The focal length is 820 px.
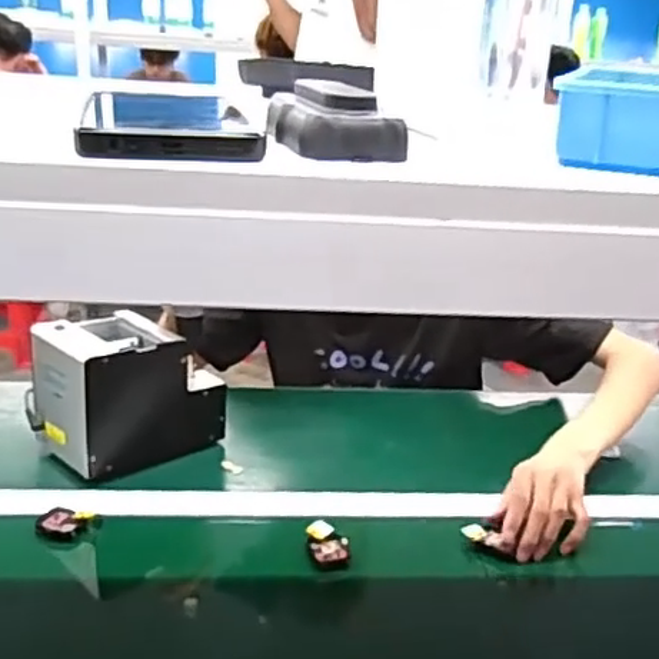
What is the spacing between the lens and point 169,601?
1090mm

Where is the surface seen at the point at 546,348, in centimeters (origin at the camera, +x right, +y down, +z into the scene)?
(30.5, 3.1, 113.4)

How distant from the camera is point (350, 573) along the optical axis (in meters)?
0.805

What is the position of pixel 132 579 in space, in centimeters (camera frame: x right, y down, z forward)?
(-23.0, 29.7, 94.7)

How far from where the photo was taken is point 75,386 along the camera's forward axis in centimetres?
85.0

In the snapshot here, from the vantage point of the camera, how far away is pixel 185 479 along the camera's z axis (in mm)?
926

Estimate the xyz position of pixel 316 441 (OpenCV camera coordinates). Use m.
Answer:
(-0.016, 0.154, 1.088)

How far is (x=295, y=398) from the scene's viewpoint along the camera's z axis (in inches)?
48.40

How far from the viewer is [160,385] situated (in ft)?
2.955

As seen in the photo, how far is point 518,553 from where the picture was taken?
2.609 ft

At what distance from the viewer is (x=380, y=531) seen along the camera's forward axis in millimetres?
839

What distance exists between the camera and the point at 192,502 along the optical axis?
0.864 meters

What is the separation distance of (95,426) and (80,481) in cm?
6.8

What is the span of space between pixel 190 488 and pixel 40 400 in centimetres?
19.2
